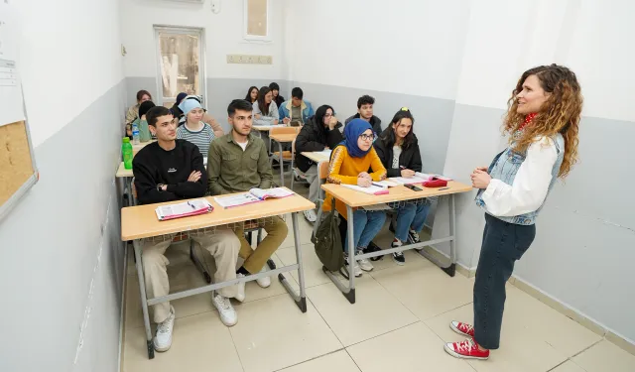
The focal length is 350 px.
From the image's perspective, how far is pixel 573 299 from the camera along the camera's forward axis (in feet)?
8.23

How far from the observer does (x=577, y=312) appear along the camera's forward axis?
8.18 ft

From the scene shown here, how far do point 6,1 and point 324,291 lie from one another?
241 centimetres

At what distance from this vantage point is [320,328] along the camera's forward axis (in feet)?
7.42

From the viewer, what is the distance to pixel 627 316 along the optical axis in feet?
7.34

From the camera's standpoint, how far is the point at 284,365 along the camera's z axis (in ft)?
6.43

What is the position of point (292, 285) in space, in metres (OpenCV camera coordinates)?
(-0.19, 0.76, 2.69)

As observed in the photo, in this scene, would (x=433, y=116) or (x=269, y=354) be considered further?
(x=433, y=116)

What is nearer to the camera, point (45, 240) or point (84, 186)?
point (45, 240)

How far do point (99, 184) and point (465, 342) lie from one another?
2.31 meters

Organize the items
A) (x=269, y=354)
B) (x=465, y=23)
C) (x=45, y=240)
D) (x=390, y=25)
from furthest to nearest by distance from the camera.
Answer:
(x=390, y=25) → (x=465, y=23) → (x=269, y=354) → (x=45, y=240)

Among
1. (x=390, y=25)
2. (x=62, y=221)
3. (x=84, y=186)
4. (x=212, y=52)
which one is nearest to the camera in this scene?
(x=62, y=221)

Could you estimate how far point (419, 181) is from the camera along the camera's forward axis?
2.89 m

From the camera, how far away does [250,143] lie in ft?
8.90

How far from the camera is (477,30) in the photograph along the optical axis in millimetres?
2621

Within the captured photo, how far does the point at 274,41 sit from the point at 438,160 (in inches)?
178

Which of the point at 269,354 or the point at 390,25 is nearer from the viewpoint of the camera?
the point at 269,354

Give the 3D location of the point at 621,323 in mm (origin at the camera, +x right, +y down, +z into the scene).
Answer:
(1972, 895, 2270)

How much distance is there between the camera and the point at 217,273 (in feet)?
7.60

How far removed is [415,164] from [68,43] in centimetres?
276

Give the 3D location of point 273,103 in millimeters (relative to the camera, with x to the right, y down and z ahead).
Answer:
(-779, -1453, 6172)

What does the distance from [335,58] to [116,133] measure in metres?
3.13

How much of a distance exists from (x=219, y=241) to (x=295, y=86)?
4.90 m
